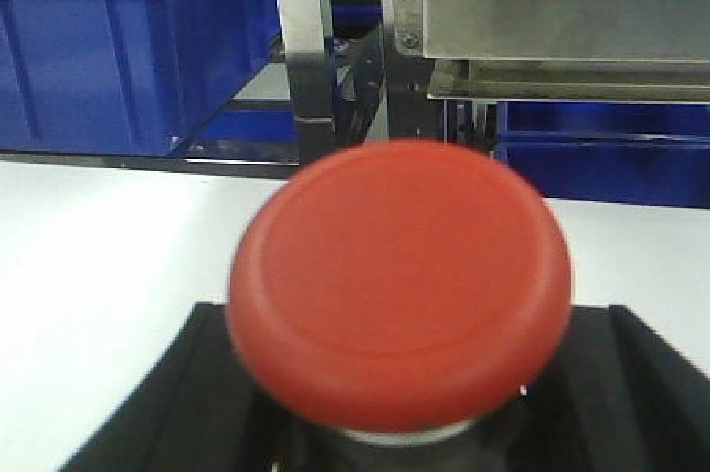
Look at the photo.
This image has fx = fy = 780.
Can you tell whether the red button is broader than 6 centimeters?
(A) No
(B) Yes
(A) No
